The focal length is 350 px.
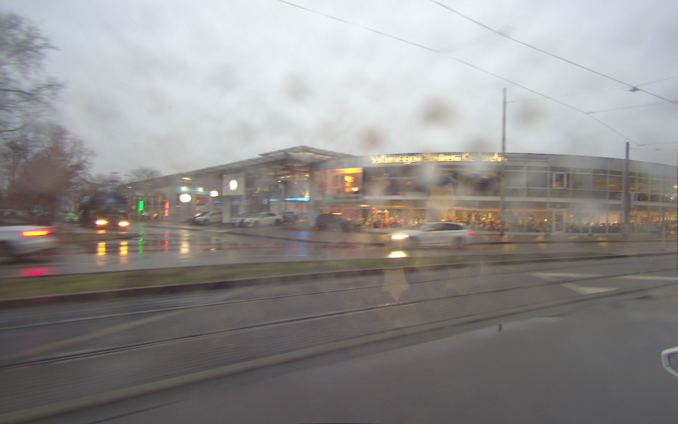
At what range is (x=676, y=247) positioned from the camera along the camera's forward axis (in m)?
16.6

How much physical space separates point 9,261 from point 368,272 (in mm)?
10264

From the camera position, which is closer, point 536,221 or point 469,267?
point 469,267

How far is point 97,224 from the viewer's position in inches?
1206

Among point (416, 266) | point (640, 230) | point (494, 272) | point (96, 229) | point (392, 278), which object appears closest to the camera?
point (392, 278)

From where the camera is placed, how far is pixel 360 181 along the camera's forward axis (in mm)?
34845

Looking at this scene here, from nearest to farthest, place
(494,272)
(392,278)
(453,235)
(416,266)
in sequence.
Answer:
(392,278), (494,272), (416,266), (453,235)

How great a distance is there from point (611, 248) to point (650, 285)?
29.7 ft

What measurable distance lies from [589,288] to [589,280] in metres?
0.68

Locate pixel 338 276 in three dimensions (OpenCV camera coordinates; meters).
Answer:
(-0.07, 1.43, 8.44)

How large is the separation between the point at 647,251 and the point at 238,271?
17.5 metres

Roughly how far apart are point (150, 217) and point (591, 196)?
237 feet

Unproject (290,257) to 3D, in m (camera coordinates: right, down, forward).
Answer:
(-1.43, 1.17, 9.82)

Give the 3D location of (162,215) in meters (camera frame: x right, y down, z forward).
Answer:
(-38.50, 0.26, 74.61)

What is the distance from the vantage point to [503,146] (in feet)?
100

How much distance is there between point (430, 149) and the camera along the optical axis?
32.3 meters

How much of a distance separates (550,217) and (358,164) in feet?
60.8

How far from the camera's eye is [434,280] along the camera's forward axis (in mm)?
7828

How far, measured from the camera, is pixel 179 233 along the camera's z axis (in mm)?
54569

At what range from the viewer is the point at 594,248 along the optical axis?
15291 millimetres

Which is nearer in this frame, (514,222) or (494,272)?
(494,272)

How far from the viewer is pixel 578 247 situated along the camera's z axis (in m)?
15.4

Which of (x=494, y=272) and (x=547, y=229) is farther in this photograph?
(x=547, y=229)
